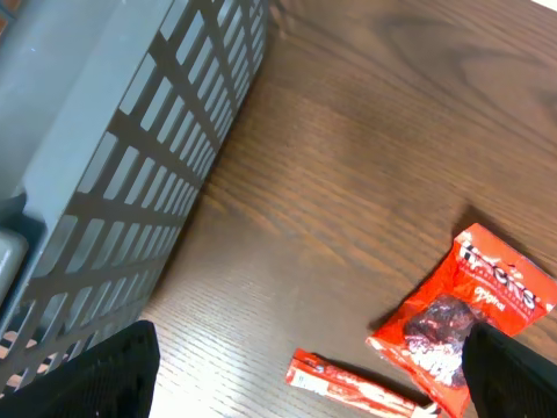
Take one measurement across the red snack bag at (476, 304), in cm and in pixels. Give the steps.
True size ≈ 15.4 cm
Opposite edges: (413, 379), (519, 255)
Size in pixels = √((519 - 413)² + (379 - 255)²) = 163 px
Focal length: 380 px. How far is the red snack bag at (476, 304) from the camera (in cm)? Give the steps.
Distance from the camera = focal length · true size / size in pixels = 380 · 15.4 / 163 = 35.9 cm
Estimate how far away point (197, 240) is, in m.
0.378
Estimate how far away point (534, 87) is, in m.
0.405
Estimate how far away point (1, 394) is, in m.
0.153
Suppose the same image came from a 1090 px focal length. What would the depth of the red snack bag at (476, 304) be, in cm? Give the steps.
Distance from the camera = focal length · true size / size in pixels = 1090 · 15.4 / 163 = 103.0 cm
